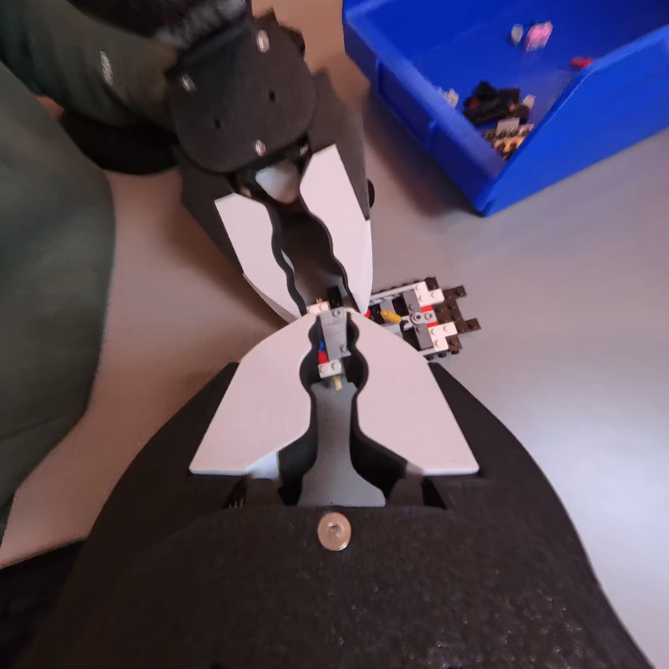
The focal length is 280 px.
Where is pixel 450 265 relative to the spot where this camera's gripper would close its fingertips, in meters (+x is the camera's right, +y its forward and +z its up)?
(0.084, 0.058, 0.042)

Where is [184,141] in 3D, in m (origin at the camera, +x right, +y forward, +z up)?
(-0.075, 0.141, 0.097)

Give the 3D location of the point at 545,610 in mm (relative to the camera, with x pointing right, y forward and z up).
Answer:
(31, 41, -40)

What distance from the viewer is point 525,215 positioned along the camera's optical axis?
0.205 meters

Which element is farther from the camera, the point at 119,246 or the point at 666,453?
the point at 119,246

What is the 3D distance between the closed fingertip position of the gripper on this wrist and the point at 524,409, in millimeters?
128

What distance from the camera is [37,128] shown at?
21.3cm

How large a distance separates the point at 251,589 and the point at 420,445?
0.044m

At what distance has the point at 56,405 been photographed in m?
0.199

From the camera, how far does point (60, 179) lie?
221 mm

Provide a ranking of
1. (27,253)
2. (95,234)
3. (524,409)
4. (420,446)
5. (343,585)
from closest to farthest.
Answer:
(343,585), (420,446), (524,409), (27,253), (95,234)

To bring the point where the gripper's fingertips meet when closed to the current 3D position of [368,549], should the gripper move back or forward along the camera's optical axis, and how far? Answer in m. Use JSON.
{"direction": "back", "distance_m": 0.097}

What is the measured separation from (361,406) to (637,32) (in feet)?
1.324

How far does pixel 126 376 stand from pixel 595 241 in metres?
0.350

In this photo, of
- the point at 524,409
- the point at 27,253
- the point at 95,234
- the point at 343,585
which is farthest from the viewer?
the point at 95,234

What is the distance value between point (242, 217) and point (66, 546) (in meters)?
0.235

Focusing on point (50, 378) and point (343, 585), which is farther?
point (50, 378)

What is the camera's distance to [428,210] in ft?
0.718

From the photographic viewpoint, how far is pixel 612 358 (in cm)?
16.9

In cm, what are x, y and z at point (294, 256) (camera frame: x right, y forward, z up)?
(-3.2, 22.4, 6.2)

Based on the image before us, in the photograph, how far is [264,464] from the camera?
65mm

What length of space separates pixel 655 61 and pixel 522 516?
0.642 ft

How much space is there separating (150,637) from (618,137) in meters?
0.308

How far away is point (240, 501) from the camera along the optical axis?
62mm

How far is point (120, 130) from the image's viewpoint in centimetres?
26.8

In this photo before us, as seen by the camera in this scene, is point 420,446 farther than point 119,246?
No

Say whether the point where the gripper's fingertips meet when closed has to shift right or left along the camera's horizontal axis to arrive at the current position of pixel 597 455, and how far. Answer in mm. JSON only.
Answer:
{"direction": "right", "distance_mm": 146}
